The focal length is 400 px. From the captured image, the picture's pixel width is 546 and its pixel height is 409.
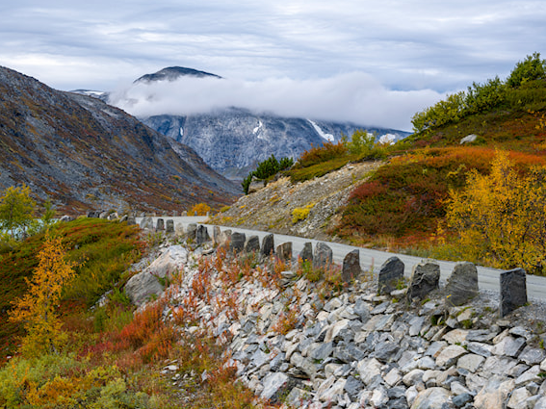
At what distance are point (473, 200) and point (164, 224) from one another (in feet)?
55.3

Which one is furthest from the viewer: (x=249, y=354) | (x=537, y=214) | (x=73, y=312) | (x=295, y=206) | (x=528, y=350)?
(x=295, y=206)

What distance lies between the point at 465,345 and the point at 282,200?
2848 cm

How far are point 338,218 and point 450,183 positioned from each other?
6701mm

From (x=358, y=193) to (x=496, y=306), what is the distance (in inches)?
744

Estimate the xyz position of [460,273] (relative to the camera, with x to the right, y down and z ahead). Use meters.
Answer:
(3.35, 1.24, 7.38)

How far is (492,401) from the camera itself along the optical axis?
5.24 meters

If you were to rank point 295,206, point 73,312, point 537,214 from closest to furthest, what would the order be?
point 537,214
point 73,312
point 295,206

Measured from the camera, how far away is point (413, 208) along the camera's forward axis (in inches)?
893

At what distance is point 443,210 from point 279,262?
13.4m

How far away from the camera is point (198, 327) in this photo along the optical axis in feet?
41.0

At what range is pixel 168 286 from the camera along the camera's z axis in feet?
52.1

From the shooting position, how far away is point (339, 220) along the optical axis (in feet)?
77.8

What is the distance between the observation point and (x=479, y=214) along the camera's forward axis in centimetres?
1314

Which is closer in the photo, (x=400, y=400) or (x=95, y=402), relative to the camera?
(x=400, y=400)

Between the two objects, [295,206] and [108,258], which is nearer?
[108,258]

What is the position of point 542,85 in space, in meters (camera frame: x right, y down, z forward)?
(28.18, -12.53, 43.72)

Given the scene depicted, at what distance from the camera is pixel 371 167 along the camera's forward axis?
32.8m

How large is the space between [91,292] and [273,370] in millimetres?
11769

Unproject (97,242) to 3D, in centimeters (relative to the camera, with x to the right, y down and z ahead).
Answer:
(-1083, 238, 2399)

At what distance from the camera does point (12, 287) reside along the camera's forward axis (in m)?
21.3

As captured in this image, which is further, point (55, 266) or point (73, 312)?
point (73, 312)

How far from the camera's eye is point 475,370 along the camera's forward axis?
19.2 feet
